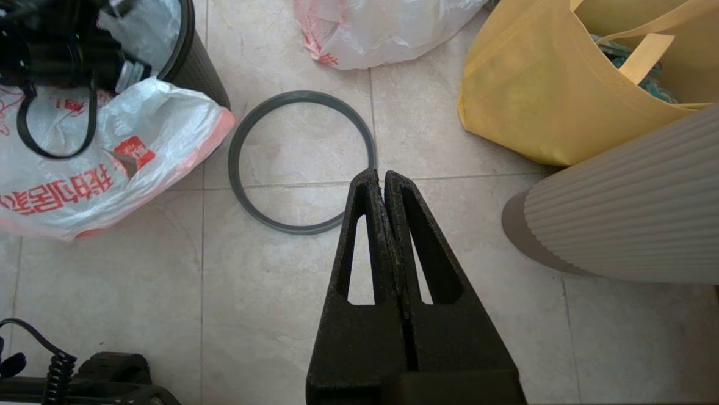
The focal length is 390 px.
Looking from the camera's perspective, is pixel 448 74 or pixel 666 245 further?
pixel 448 74

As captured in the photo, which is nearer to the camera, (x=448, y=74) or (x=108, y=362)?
(x=108, y=362)

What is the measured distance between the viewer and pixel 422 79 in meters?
0.70

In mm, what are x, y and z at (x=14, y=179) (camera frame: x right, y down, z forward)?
(-379, -25, 414)

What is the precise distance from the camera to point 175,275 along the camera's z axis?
2.068ft

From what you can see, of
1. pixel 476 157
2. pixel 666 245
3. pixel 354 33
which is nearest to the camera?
pixel 666 245

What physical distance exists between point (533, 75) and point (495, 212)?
23.3 cm

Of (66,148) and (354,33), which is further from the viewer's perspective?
(354,33)

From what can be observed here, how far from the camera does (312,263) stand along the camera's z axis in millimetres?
644

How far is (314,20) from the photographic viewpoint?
2.096 feet

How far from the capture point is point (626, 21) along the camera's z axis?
47.3 centimetres

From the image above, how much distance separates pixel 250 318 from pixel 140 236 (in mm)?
230

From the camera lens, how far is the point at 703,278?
1.268 feet

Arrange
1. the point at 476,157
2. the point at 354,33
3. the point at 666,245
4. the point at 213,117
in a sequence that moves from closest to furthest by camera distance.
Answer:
the point at 666,245
the point at 213,117
the point at 354,33
the point at 476,157

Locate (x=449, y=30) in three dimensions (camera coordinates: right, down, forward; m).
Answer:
(0.154, -0.294, 0.661)

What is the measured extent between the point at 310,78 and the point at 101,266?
475 mm

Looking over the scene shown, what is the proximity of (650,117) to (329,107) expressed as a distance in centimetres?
46.2

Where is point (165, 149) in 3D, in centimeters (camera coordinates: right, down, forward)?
(-22.5, -6.2, 44.6)

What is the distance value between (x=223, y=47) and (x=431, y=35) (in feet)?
1.21

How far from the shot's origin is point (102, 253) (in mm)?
631

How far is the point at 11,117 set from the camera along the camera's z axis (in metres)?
0.41

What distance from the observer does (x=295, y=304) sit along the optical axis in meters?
0.63

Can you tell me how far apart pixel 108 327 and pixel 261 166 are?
1.167 ft
